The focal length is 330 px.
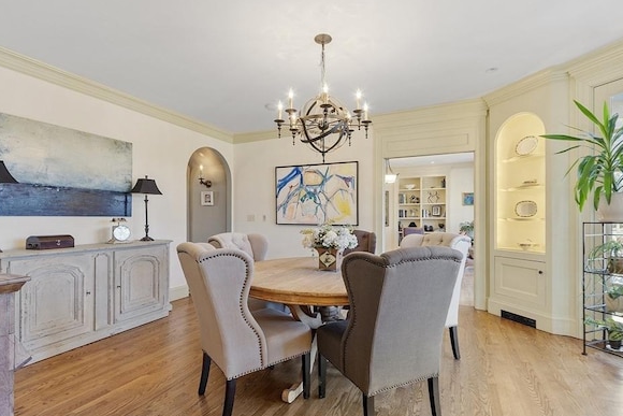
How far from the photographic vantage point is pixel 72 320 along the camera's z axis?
2.88 metres

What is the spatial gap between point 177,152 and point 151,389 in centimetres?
310

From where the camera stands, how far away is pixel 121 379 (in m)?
2.34

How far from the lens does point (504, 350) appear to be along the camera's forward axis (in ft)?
8.84

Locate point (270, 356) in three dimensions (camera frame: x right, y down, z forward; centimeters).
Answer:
(-23, 85, 188)

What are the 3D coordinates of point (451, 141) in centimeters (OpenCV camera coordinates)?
(174, -82, 406)

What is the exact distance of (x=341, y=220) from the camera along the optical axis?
468 centimetres

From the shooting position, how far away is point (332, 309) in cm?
274

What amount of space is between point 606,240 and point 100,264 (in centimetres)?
457

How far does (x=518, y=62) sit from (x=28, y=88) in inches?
172

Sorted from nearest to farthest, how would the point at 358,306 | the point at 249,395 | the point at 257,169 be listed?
1. the point at 358,306
2. the point at 249,395
3. the point at 257,169

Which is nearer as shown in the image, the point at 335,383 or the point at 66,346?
the point at 335,383

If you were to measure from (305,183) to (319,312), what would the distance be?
2.66m

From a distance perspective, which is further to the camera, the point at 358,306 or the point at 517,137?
the point at 517,137

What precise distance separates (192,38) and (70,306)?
8.02 feet

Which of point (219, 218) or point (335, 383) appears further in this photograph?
point (219, 218)

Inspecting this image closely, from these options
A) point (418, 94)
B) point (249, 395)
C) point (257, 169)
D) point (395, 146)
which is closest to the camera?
point (249, 395)

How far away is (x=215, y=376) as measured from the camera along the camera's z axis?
2.36m

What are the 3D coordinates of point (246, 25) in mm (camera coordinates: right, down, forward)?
(-457, -1295, 2389)

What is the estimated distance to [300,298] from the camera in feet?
6.03

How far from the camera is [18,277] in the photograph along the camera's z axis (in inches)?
30.2

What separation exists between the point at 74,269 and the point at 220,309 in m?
1.96

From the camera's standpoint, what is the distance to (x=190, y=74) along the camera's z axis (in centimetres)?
323
